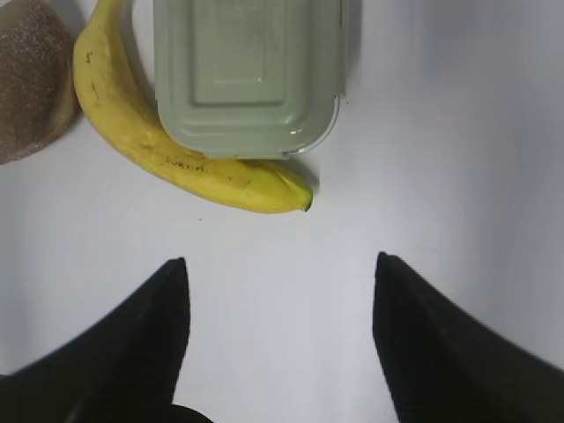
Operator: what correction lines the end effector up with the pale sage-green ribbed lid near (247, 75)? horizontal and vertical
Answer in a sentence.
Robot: Correction is 1.4cm left and 3.7cm up.
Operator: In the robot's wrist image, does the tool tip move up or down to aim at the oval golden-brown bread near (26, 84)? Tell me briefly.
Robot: Up from the camera's view.
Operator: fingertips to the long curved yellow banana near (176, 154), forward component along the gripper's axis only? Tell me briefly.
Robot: About 15.5cm, forward only.
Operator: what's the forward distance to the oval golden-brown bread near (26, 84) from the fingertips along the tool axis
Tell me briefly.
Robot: 18.1cm along the approach axis.
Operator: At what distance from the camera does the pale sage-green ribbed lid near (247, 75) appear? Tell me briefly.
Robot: Estimated at 22.7cm.
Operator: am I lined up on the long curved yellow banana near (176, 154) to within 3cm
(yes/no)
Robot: no
